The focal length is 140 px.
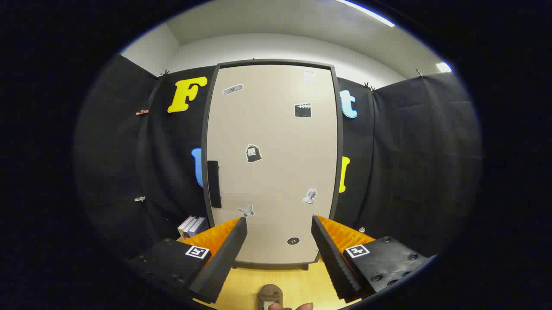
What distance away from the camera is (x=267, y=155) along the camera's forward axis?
345 millimetres

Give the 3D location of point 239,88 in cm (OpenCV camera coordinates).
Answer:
(-10.8, -22.7, 32.9)

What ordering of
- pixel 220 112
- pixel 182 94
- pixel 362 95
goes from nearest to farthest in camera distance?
pixel 220 112, pixel 182 94, pixel 362 95

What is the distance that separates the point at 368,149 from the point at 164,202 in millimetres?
1492

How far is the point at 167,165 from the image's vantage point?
68.8 cm

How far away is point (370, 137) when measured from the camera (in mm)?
901

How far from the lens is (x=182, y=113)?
0.718m

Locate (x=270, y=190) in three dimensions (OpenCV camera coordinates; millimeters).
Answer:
(-22, 86, 353)

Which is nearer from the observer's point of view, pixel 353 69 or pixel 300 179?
pixel 300 179

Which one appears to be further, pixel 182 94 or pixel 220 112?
pixel 182 94

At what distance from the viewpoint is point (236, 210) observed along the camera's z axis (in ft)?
1.170

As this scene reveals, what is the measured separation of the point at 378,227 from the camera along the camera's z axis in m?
0.734

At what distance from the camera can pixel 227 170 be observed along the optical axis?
346 millimetres

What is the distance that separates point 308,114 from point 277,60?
0.218 meters

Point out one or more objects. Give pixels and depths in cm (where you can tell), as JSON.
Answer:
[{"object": "shoe cabinet", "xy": [271, 163], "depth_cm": 34.8}, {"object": "brown shoe", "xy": [270, 296]}, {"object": "black handle", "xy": [214, 184], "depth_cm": 34.6}]

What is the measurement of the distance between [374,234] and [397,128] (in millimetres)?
897

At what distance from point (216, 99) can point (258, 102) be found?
12.2 cm

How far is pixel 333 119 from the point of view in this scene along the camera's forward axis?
339mm
